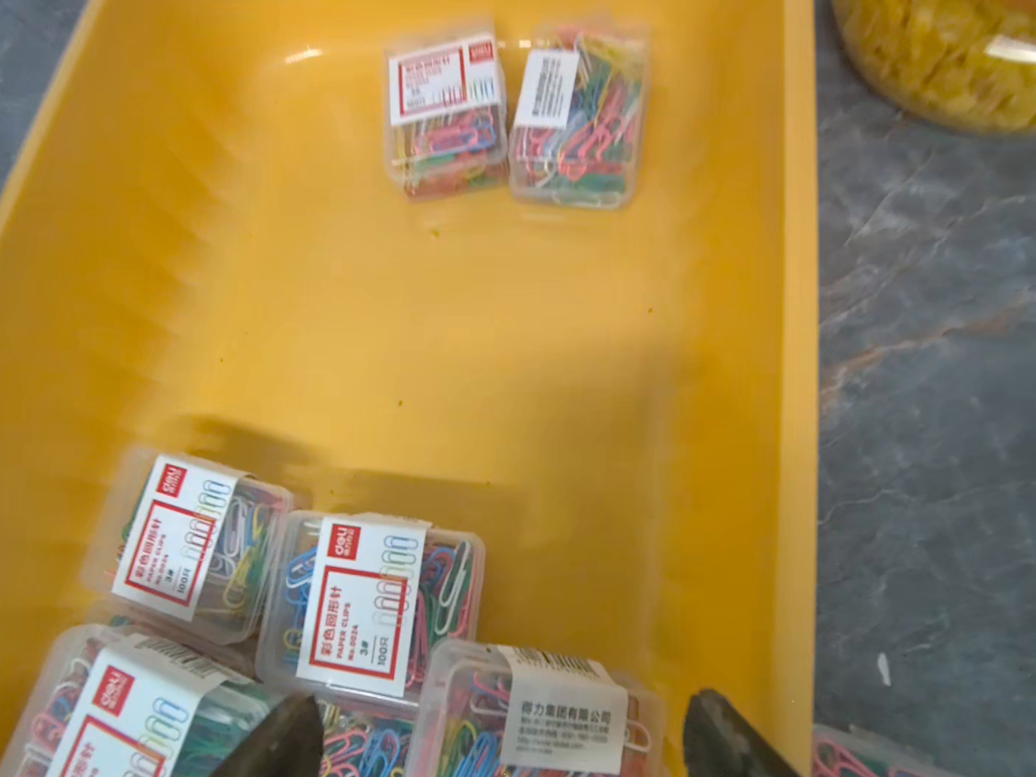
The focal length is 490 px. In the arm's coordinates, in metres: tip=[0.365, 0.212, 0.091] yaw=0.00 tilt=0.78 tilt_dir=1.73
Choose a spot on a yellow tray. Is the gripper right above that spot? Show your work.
Yellow tray: at (529, 375)
Where the gripper would land: (525, 685)
Gap right in the picture ~ -0.002 m
Gap up in the picture ~ 0.100 m
Picture right, in the arm's axes = (cos(yaw), sin(yaw)) = (cos(0.00), sin(0.00)) = (1.000, 0.000)
Picture up, in the arm's axes = (-sin(yaw), cos(yaw)) = (0.000, 1.000)
Move = gap right * picture right + gap up * picture up = -0.002 * (1.000, 0.000) + 0.100 * (0.000, 1.000) = (-0.002, 0.100) m
Goal = tip + move = (0.365, 0.212) + (-0.002, 0.100) = (0.363, 0.312) m
Length of the move = sqrt((-0.002)**2 + 0.100**2) = 0.100 m
Lined up (within 0.02 m)? 0.100 >= 0.02, so no
